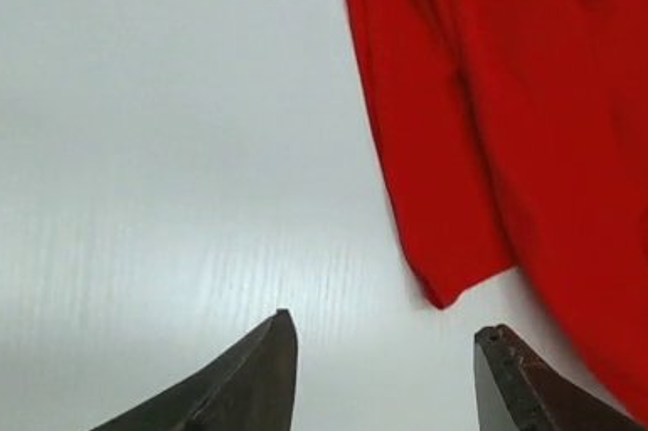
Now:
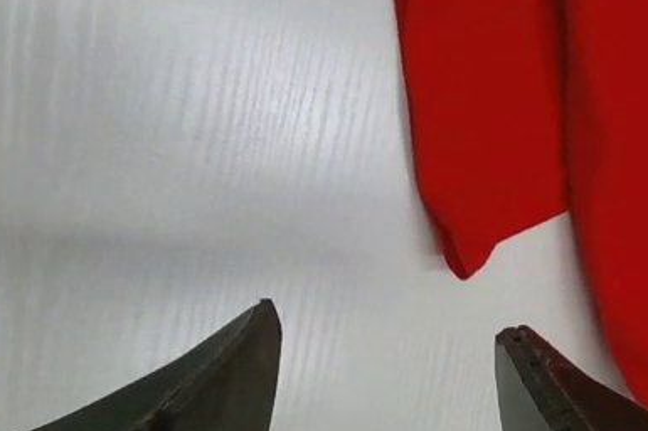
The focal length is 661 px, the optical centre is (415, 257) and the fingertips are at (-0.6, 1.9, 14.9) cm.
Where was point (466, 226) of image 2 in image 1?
[439, 272]
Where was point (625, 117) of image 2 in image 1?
[540, 199]
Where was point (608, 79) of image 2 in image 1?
[522, 177]
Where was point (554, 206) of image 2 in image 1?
[504, 262]
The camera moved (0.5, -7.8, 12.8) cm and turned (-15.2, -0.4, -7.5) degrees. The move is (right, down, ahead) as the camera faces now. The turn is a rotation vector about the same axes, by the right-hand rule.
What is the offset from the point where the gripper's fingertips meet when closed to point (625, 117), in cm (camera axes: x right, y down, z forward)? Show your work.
Match in image 1: (540, 199)
Lens distortion: small
With the camera's turn undone = (540, 199) rotated by (15.2, 0.4, 7.5) degrees = (571, 33)
Disparity in y = 33 - 117 = -84 px
Pixels from centre = 33 - 257 = -224 px
Depth = (focal length · move down - pixels from centre · move ahead) / disparity = (661 · (-7.8) - (-224) · 12.8) / (-84) = (-5155.8 - (-2867.2)) / (-84) = -2288.6 / (-84) = 27.2 cm
Right of the camera = (x - centre x) · depth / focal length = (625 - 415) · 27.2 / 661 = 8.6 cm
Down from the camera = (y - centre y) · depth / focal length = (117 - 257) · 27.2 / 661 = -5.8 cm
From the fingertips = (right, down, depth) - fingertips = (8.6, -5.8, 27.2) - (-0.6, 1.9, 14.9) = (9.2, -7.7, 12.3) cm
Between the fingers? no
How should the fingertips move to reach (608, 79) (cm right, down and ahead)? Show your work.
Match in image 1: (522, 177)
Lens distortion: small
With the camera's turn undone = (522, 177) rotated by (15.2, 0.4, 7.5) degrees = (556, 6)
Disparity in y = 6 - 79 = -73 px
Pixels from centre = 6 - 257 = -251 px
Depth = (focal length · move down - pixels from centre · move ahead) / disparity = (661 · (-7.8) - (-251) · 12.8) / (-73) = (-5155.8 - (-3212.8)) / (-73) = -1943 / (-73) = 26.6 cm
Right of the camera = (x - centre x) · depth / focal length = (608 - 415) · 26.6 / 661 = 7.8 cm
Down from the camera = (y - centre y) · depth / focal length = (79 - 257) · 26.6 / 661 = -7.2 cm
From the fingertips = (right, down, depth) - fingertips = (7.8, -7.2, 26.6) - (-0.6, 1.9, 14.9) = (8.4, -9.1, 11.7) cm
Between the fingers? no
